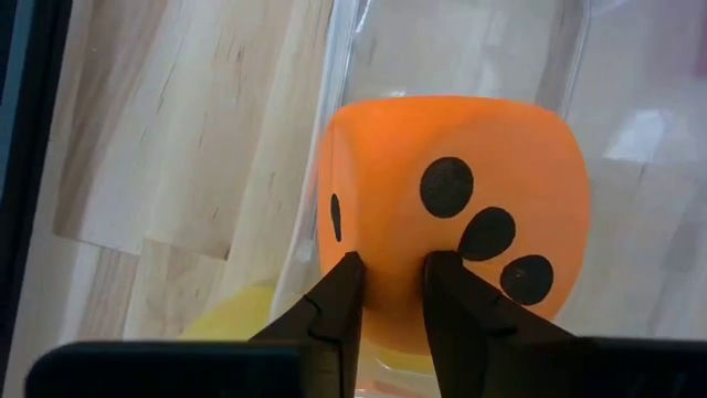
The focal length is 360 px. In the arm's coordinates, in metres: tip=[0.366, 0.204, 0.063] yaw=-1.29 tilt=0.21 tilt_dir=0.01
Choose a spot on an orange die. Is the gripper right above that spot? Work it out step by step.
Orange die: pixel (452, 205)
Going straight down, the gripper lands at: (389, 264)
Offset right in the picture ≈ 0.015 m
Offset up in the picture ≈ 0.021 m
Picture right, in the arm's axes = (cos(yaw), sin(yaw)) = (cos(-1.29), sin(-1.29)) = (0.277, -0.961)
Picture up, in the arm's axes = (-sin(yaw), cos(yaw)) = (0.961, 0.277)
Move = offset right × picture right + offset up × picture up = 0.015 × (0.277, -0.961) + 0.021 × (0.961, 0.277) = (0.024, -0.009) m
New position = tip + move = (0.366, 0.204) + (0.024, -0.009) = (0.390, 0.195) m
Distance to move = √(0.024² + (-0.009)²) = 0.026 m
Lined up (within 0.02 m)? 0.026 ≥ 0.02, so no
